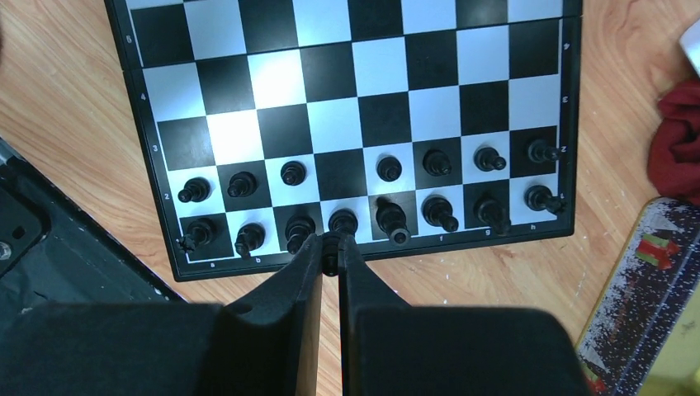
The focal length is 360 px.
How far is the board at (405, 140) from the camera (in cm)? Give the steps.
Physical span ≈ 27.8 cm
Opposite edges: (140, 140), (576, 140)
Span in the image = 576 − 140 = 436 px
Depth = focal length × physical span ÷ span in the image = 360 × 27.8 ÷ 436 = 23.0 cm
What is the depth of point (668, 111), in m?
0.234
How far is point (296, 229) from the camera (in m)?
0.232
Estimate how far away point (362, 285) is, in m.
0.089
